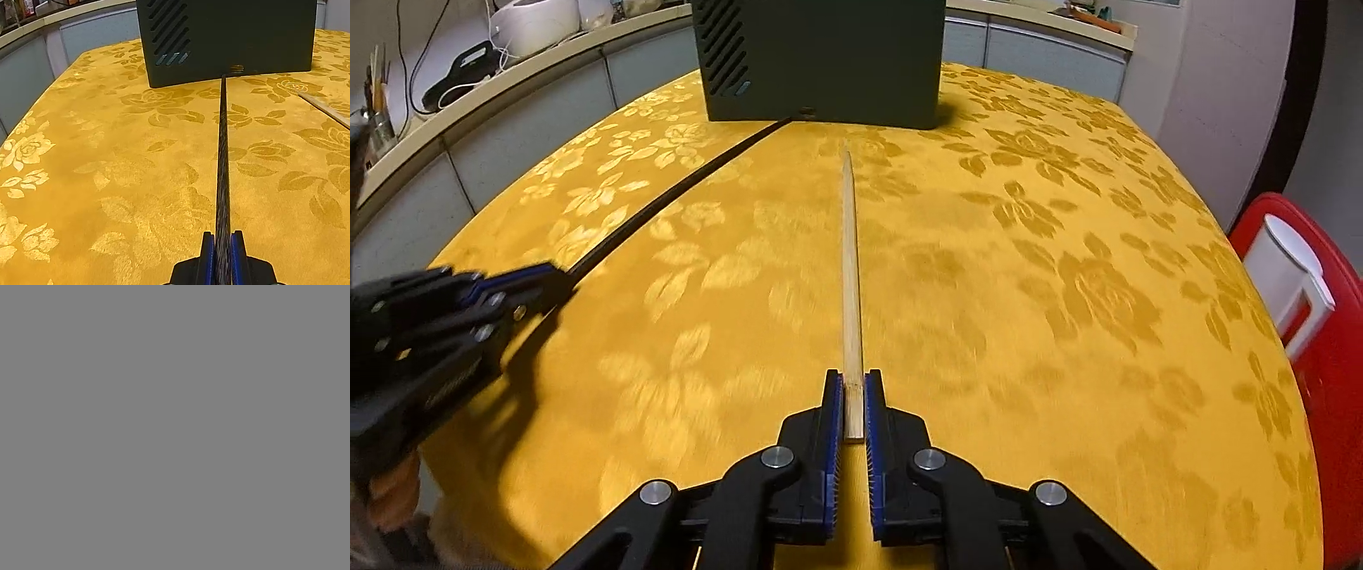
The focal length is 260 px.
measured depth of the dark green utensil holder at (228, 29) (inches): 10.6
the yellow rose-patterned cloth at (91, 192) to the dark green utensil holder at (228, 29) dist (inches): 8.5
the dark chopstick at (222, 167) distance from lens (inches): 6.8
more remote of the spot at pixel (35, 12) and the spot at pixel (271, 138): spot at pixel (35, 12)
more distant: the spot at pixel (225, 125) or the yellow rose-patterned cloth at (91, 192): spot at pixel (225, 125)
